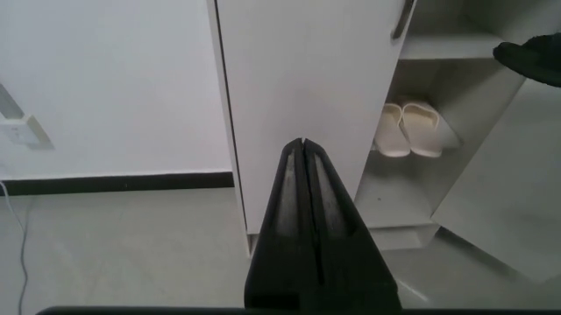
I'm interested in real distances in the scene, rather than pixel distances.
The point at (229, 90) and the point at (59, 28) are 45.6 centimeters apart.
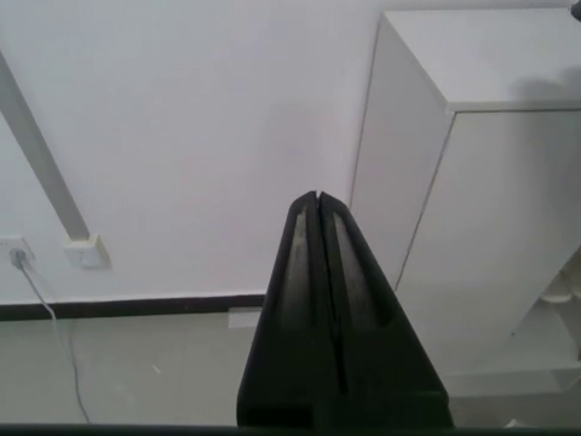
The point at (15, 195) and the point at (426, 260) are 72.0 centimeters apart.
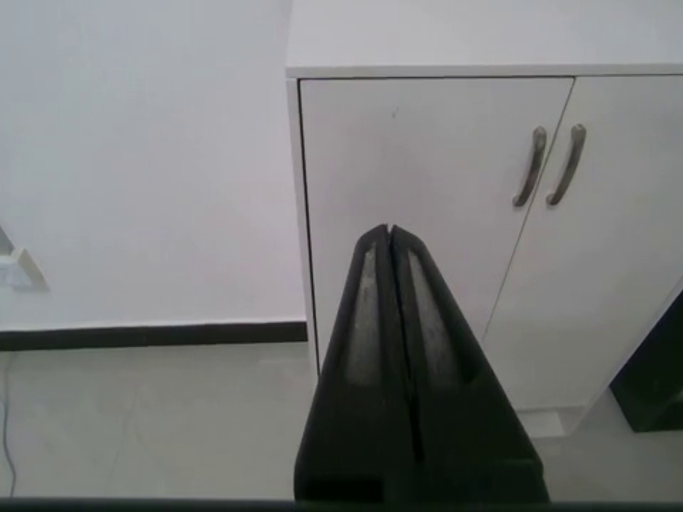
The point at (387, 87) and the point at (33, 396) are 99.1 centimeters apart.
